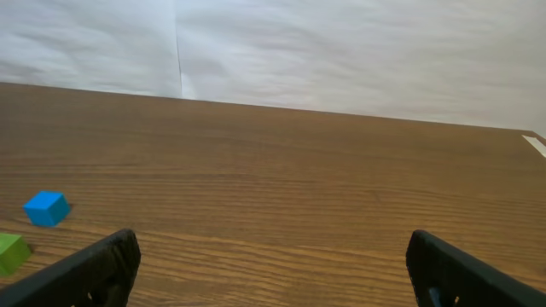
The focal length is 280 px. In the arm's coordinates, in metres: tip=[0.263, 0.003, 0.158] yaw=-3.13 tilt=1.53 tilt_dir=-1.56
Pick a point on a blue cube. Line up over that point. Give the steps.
Blue cube: at (45, 209)
Where the gripper would land: below the picture
Error right in the picture ≈ -0.234 m
Error up in the picture ≈ 0.152 m
Picture right, in the arm's axes = (cos(yaw), sin(yaw)) = (cos(-3.13), sin(-3.13)) = (-1.000, -0.012)
Picture up, in the arm's axes = (-sin(yaw), cos(yaw)) = (0.012, -1.000)
Move = error right · picture right + error up · picture up = -0.234 · (-1.000, -0.012) + 0.152 · (0.012, -1.000) = (0.236, -0.149) m
Goal = tip + move = (0.263, 0.003) + (0.236, -0.149) = (0.499, -0.146) m
Length of the move = √(0.236² + (-0.149)²) = 0.279 m
Already lined up (within 0.02 m)? 0.279 ≥ 0.02, so no
